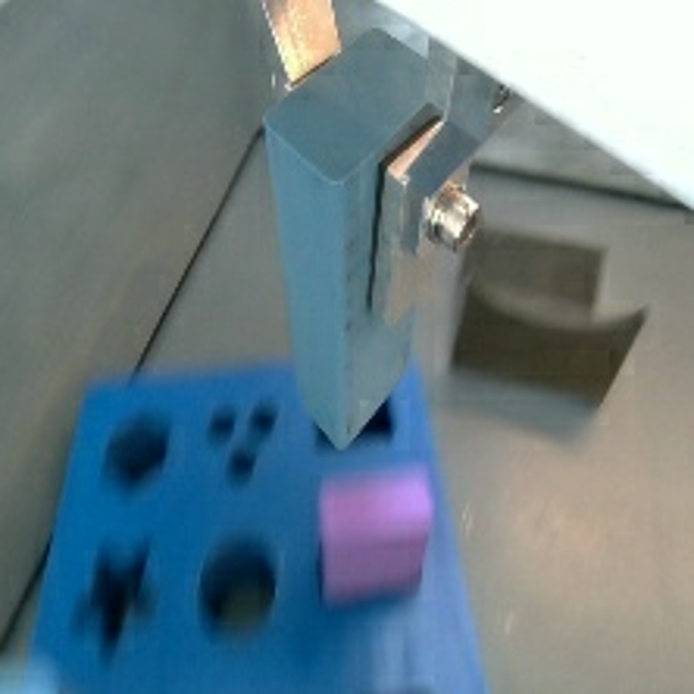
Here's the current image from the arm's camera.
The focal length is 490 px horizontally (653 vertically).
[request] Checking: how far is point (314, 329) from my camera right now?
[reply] It's about 6.3 in away.
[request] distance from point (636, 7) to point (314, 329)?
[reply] 4.3 in or so.
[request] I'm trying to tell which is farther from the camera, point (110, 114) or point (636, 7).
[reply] My answer is point (110, 114).
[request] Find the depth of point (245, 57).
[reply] 23.2 in from the camera.
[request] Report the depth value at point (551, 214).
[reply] I'd estimate 20.5 in.
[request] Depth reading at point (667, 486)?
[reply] 14.1 in or so.
